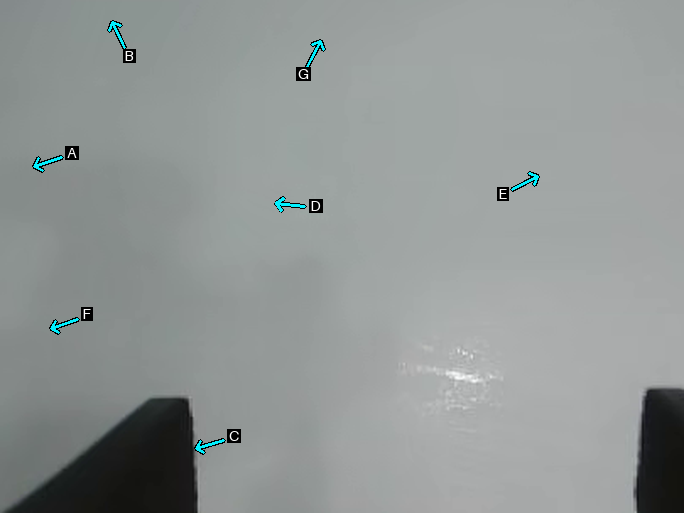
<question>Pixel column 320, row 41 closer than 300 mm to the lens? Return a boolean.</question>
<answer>false</answer>
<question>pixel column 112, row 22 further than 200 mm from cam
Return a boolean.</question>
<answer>true</answer>
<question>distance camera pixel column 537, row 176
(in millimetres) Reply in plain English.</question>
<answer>432 mm from the camera.</answer>
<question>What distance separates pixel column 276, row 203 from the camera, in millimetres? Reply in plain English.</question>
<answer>423 mm from the camera.</answer>
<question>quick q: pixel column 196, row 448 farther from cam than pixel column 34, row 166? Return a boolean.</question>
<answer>false</answer>
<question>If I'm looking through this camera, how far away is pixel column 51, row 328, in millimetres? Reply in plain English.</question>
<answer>Depth: 388 mm.</answer>
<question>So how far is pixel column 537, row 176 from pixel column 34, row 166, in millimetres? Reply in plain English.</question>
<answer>About 256 mm apart.</answer>
